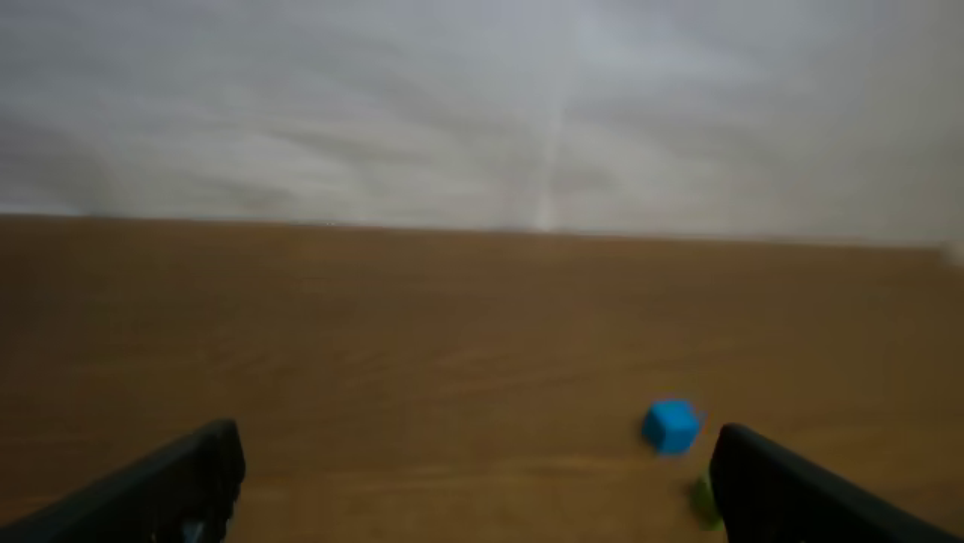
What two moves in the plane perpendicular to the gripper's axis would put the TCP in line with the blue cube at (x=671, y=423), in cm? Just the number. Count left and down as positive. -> -13, 17
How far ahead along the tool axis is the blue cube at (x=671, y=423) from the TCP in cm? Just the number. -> 20
